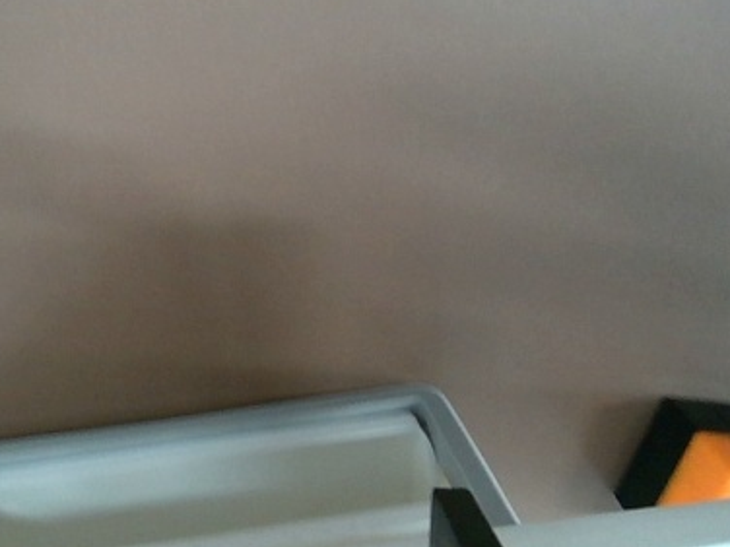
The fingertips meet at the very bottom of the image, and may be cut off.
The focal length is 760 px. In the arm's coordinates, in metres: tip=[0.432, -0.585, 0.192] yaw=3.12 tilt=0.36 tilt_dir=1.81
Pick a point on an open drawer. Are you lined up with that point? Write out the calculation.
Open drawer: at (191, 462)
Spot straight below the gripper: (188, 201)
Offset right in the picture ≈ -0.006 m
Offset up in the picture ≈ -0.131 m
Picture right, in the arm's axes = (cos(yaw), sin(yaw)) = (cos(3.12), sin(3.12)) = (-1.000, 0.022)
Picture up, in the arm's axes = (-sin(yaw), cos(yaw)) = (-0.022, -1.000)
Move = offset right × picture right + offset up × picture up = -0.006 × (-1.000, 0.022) + (-0.131) × (-0.022, -1.000) = (0.009, 0.131) m
New position = tip + move = (0.432, -0.585) + (0.009, 0.131) = (0.441, -0.454) m
Length of the move = √(0.009² + 0.131²) = 0.131 m
Lined up (within 0.02 m)? 0.131 ≥ 0.02, so no
